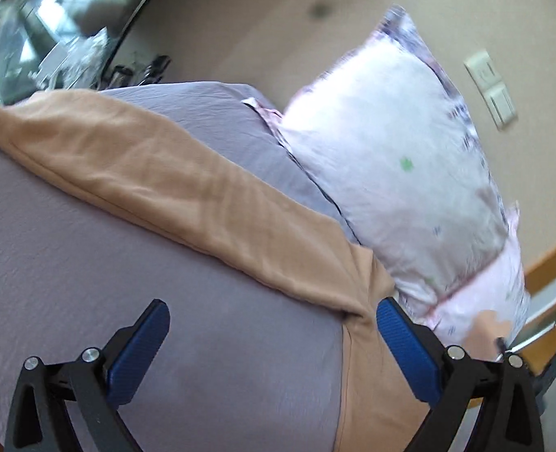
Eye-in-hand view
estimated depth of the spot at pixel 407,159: 33.1 cm.
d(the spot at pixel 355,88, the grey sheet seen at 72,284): 44.7 cm.
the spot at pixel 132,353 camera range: 6.7 cm.
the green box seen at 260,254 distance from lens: No green box visible.
